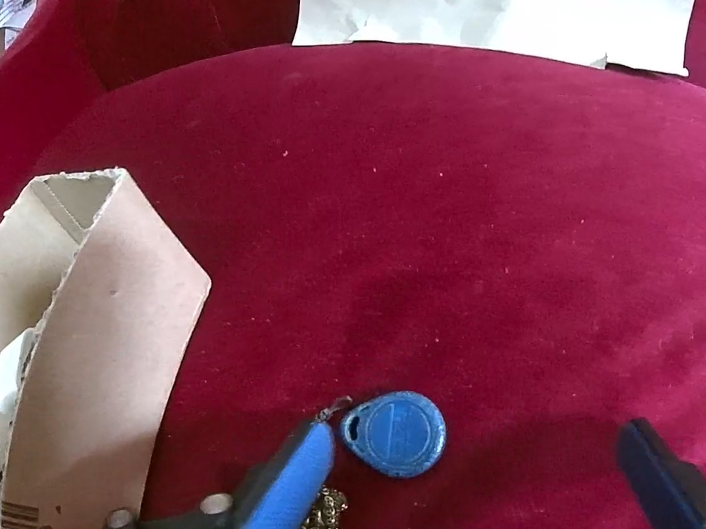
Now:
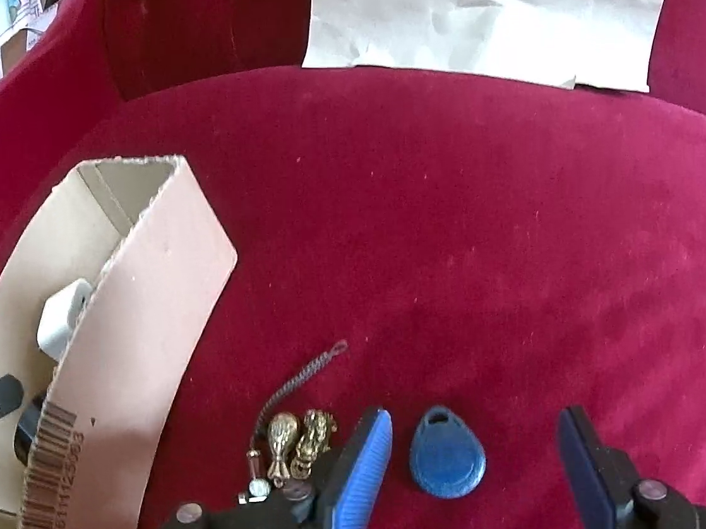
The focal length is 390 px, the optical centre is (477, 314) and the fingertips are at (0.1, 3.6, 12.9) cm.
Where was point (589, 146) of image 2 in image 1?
[628, 136]
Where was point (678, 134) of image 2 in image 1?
out of view
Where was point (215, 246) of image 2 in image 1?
[177, 267]
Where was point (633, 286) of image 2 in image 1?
[695, 309]
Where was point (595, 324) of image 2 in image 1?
[656, 355]
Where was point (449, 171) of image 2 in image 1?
[466, 162]
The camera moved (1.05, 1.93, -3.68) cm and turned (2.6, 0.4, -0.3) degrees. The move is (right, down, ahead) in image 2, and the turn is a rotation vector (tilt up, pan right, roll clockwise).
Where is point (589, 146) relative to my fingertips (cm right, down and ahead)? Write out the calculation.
Match in image 1: (628, 136)
Lens distortion: too large to triangulate
Depth by eye: about 22.3 cm
Right of the camera: about 7.1 cm
Down from the camera: about -10.6 cm
From the fingertips = (right, down, depth) - fingertips = (7.1, -10.6, 22.3) - (0.1, 3.6, 12.9) = (7.0, -14.2, 9.4) cm
If I closed now, would that point be between the fingertips? no
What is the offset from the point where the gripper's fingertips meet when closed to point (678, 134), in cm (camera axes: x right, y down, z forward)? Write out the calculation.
Match in image 1: out of view, so can't triangulate
Depth by eye: about 24.2 cm
Right of the camera: about 15.2 cm
Down from the camera: about -13.6 cm
From the fingertips = (right, down, depth) - fingertips = (15.2, -13.6, 24.2) - (0.1, 3.6, 12.9) = (15.1, -17.2, 11.3) cm
If I closed now, would that point be between the fingertips? no
